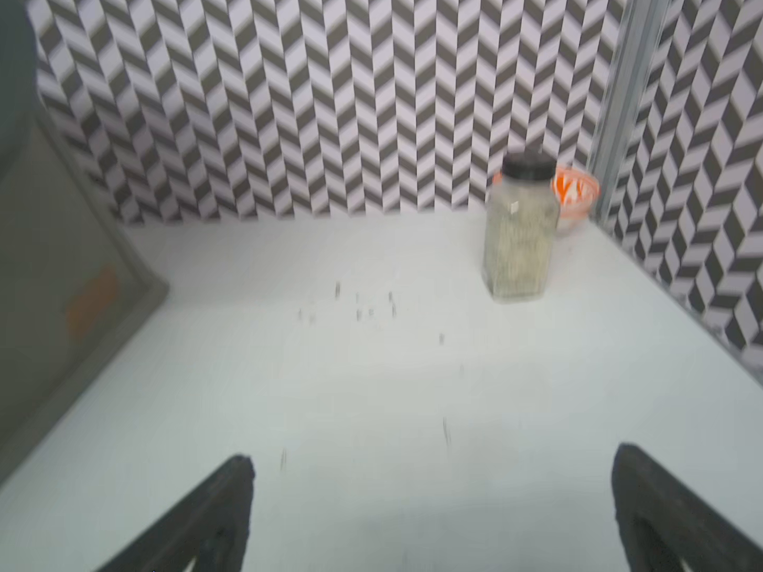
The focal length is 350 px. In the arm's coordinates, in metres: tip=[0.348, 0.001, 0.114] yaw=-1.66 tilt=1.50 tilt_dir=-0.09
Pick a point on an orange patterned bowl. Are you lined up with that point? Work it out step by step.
Orange patterned bowl: pixel (577, 191)
Where the gripper would land if lowered vertically: below the image
Gap right in the image ≈ 0.214 m
Gap up in the image ≈ 0.348 m
Image right, in the arm's axes = (cos(yaw), sin(yaw)) = (cos(-1.66), sin(-1.66)) = (-0.089, -0.996)
Image up, in the arm's axes = (-sin(yaw), cos(yaw)) = (0.996, -0.089)
Move = gap right · image right + gap up · image up = 0.214 · (-0.089, -0.996) + 0.348 · (0.996, -0.089) = (0.328, -0.244) m
Target = tip + move = (0.348, 0.001) + (0.328, -0.244) = (0.676, -0.243) m
Distance to move = √(0.328² + (-0.244)²) = 0.409 m
Lined up (within 0.02 m)? 0.409 ≥ 0.02, so no
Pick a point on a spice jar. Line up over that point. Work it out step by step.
Spice jar: pixel (517, 237)
Where the gripper would land if lowered vertically: below the image
Gap right in the image ≈ 0.101 m
Gap up in the image ≈ 0.212 m
Image right, in the arm's axes = (cos(yaw), sin(yaw)) = (cos(-1.66), sin(-1.66)) = (-0.089, -0.996)
Image up, in the arm's axes = (-sin(yaw), cos(yaw)) = (0.996, -0.089)
Move = gap right · image right + gap up · image up = 0.101 · (-0.089, -0.996) + 0.212 · (0.996, -0.089) = (0.202, -0.119) m
Target = tip + move = (0.348, 0.001) + (0.202, -0.119) = (0.550, -0.118) m
Distance to move = √(0.202² + (-0.119)²) = 0.234 m
Already lined up (within 0.02 m)? 0.234 ≥ 0.02, so no
